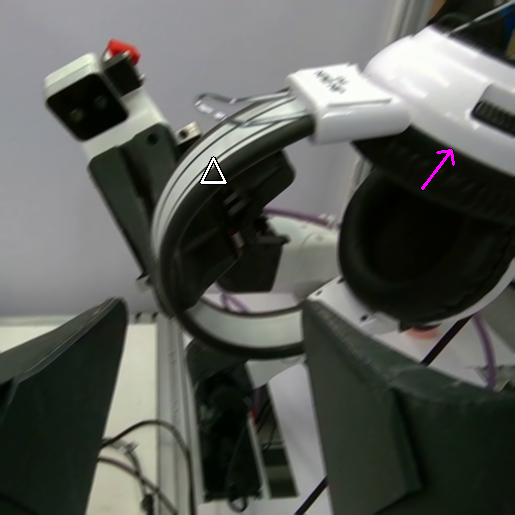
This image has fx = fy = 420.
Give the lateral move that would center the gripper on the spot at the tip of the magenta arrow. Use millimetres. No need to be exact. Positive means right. 89
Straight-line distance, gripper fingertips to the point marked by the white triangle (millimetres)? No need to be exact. 54
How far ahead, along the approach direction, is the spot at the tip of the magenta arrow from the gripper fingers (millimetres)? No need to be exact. 50
